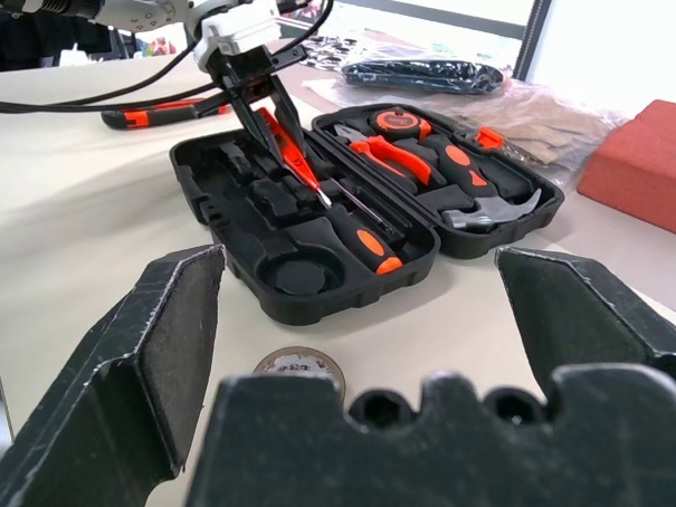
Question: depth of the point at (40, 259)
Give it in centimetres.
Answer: 32.3

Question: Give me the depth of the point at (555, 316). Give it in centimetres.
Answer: 7.9

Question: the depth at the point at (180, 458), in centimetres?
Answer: 6.8

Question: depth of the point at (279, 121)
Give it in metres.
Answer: 0.379

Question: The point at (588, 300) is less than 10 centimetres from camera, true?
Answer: yes

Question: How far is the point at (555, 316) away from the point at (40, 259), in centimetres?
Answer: 35.6

